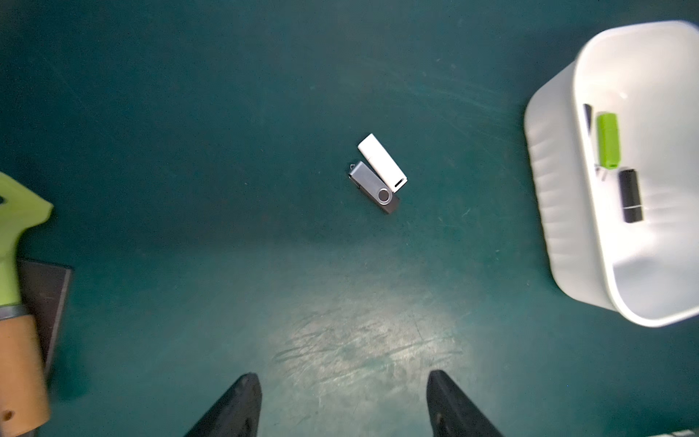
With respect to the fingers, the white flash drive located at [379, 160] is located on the right.
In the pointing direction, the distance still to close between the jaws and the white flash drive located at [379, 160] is 0.18 metres.
